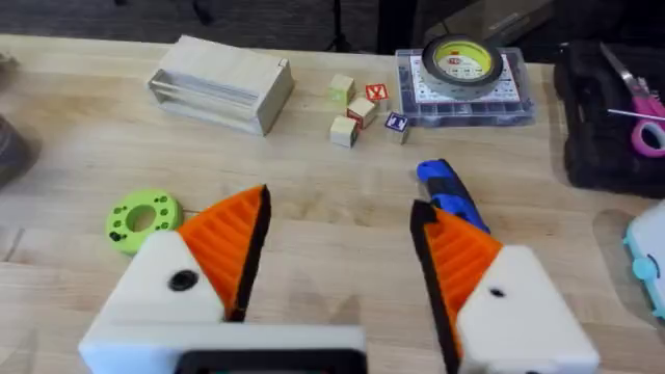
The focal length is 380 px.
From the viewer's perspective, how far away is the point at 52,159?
1.802 feet

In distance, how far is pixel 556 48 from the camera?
189.5 centimetres

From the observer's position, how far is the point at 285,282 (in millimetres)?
450

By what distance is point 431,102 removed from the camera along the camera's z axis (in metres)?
0.540

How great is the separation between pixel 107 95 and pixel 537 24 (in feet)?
6.700

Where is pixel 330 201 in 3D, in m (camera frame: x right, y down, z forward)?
(-0.008, 0.026, 0.503)

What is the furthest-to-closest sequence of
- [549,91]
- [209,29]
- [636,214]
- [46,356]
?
[209,29] > [549,91] > [636,214] > [46,356]

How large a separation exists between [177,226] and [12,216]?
23.0 cm

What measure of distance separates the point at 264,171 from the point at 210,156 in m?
0.085

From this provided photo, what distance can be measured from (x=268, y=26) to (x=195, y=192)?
177.3cm

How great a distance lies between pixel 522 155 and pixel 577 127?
0.074 m

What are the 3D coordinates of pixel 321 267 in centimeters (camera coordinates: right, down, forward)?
(-1.9, 10.4, 45.8)

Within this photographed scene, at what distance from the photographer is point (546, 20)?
196.3cm

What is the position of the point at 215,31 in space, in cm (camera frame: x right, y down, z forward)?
(-65.4, -80.8, 205.0)

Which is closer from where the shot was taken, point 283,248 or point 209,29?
point 283,248

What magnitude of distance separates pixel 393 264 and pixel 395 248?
20 mm

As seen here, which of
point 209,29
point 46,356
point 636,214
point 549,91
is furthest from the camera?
point 209,29

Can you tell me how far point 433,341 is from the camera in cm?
41.3

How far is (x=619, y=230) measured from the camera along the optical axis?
0.472 m

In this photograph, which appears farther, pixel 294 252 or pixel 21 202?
pixel 21 202

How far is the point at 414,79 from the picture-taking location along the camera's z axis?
56.3 centimetres

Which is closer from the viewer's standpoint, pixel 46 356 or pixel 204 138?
pixel 46 356

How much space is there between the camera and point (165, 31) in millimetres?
2062
